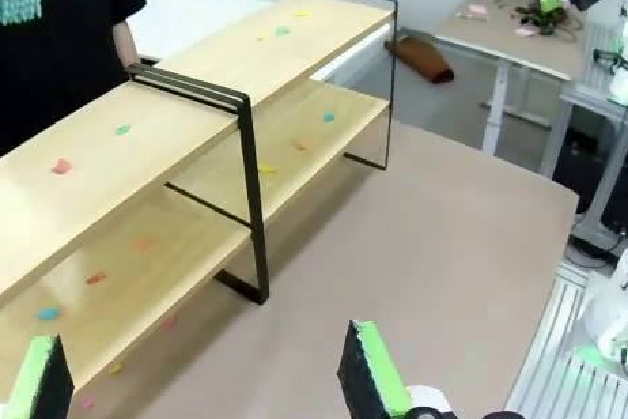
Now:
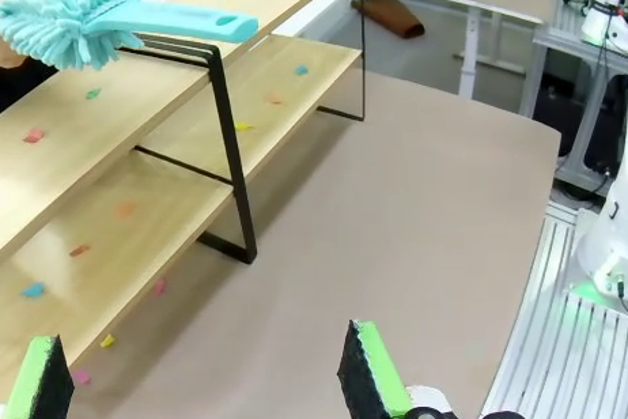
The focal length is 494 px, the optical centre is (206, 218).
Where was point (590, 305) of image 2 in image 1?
[592, 369]
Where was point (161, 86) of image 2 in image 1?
[191, 129]
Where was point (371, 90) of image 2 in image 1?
[396, 140]
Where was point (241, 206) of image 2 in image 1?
[257, 248]
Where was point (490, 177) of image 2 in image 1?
[505, 236]
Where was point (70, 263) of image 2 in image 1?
[85, 290]
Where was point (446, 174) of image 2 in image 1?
[462, 231]
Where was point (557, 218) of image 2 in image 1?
[568, 279]
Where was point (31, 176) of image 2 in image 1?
[57, 207]
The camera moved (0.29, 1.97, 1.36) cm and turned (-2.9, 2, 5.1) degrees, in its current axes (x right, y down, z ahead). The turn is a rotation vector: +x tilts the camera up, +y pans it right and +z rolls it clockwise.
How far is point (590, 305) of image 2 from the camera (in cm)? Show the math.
In image 1: (592, 369)
Lens distortion: too large to triangulate
Depth ≈ 70.5 cm
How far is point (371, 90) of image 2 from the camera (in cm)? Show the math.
In image 1: (396, 140)
Lens distortion: too large to triangulate
Depth ≈ 102.3 cm
